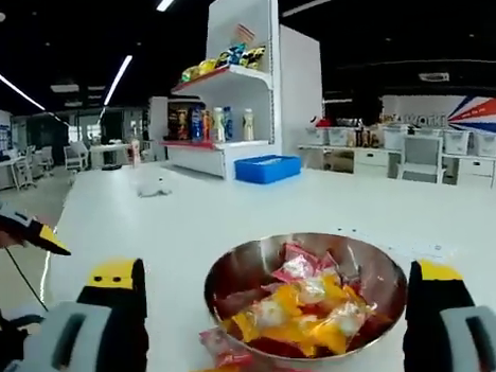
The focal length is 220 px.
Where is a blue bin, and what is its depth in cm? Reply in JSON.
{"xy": [268, 169], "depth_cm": 93.6}
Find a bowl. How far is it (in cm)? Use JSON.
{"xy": [305, 296], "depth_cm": 18.9}
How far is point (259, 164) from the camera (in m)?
0.933
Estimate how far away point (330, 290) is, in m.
0.193
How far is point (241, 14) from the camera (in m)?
1.304
